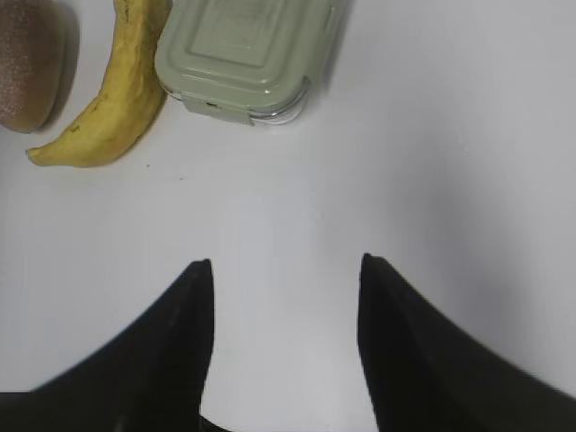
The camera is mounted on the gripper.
What depth would a depth sensor at the camera report for the surface at [167, 82] (meters)? Tell me briefly.
That's 0.294 meters.

Is the surface at [491, 403] or the banana near [115, 97] the nearer one? Tell me briefly.
Looks like the surface at [491, 403].

How much distance lies between the lunch box near [244, 45] and the banana near [115, 97], point to point (meters)? Tell me briefly.
Around 0.100 meters.

Q: distance between the bread near [19, 58] and the surface at [495, 33] (meters)? Tell me briefly.
About 0.330 meters, straight-line.

the surface at [34, 340] vs the lunch box near [244, 45], which is further away
Tell me briefly.
It's the surface at [34, 340].

Tell me the distance between the camera and the bread near [19, 58]. Measure in meters. Tell me briefly.
The depth is 0.321 meters.

